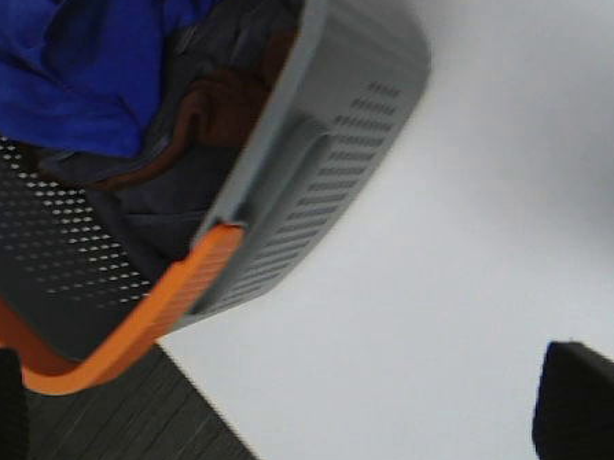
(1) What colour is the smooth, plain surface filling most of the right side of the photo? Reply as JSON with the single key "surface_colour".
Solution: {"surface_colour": "white"}
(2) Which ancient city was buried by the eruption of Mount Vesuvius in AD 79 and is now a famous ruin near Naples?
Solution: Pompeii
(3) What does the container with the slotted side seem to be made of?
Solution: It seems to be made of plastic.
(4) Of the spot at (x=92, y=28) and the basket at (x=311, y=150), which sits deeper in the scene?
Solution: Between the spot at (x=92, y=28) and the basket at (x=311, y=150), the greater distance from the camera belongs to the spot at (x=92, y=28).
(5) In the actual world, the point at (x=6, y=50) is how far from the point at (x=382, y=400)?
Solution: In the real scene, the point at (x=6, y=50) and the point at (x=382, y=400) are separated by 34.8 cm, point to point.
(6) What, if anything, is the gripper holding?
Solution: Nothing
